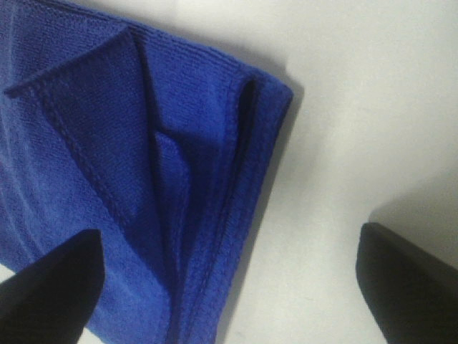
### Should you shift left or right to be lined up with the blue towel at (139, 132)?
Easy: left.

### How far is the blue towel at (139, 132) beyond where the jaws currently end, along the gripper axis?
Something like 40 mm.

